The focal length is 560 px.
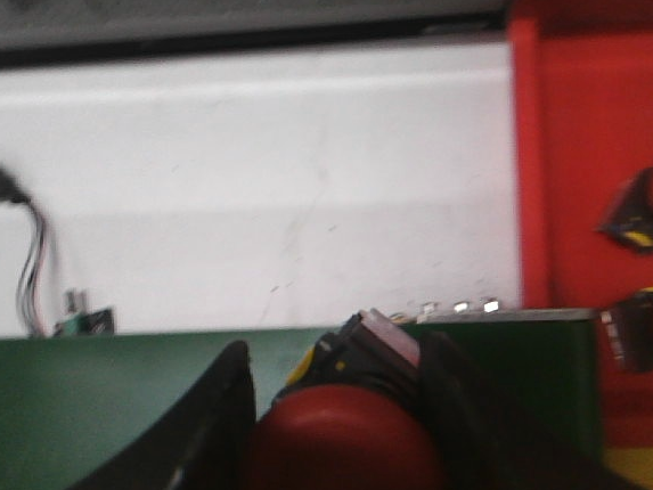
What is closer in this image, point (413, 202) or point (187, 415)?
point (187, 415)

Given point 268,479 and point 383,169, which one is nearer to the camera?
point 268,479

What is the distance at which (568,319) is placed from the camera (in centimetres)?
24.1

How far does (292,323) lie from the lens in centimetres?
32.5

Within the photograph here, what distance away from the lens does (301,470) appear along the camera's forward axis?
91 millimetres

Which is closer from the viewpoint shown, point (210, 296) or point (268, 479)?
point (268, 479)

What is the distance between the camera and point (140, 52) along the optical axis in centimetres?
37.0

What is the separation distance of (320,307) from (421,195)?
0.088 m

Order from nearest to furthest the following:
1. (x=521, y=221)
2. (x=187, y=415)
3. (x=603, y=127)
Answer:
(x=187, y=415), (x=521, y=221), (x=603, y=127)

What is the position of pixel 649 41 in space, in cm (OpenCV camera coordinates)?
(18.9, -11.9, 32.7)

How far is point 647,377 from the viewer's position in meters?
0.293

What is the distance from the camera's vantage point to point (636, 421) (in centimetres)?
26.8

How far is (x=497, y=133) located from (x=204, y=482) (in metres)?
0.300

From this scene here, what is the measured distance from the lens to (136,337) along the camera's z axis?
0.263 metres

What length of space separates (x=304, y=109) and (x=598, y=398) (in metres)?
0.226

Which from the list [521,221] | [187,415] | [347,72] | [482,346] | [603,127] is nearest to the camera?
[187,415]

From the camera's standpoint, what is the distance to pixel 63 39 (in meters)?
0.355

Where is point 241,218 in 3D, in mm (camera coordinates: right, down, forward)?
(-52, -16, 342)

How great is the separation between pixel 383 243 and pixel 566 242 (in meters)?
0.101

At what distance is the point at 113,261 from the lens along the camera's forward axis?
344mm

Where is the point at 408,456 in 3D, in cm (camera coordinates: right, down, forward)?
(1.3, 3.3, 9.0)

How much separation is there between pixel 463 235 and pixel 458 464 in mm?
247

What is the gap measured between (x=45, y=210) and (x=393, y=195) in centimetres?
21.9
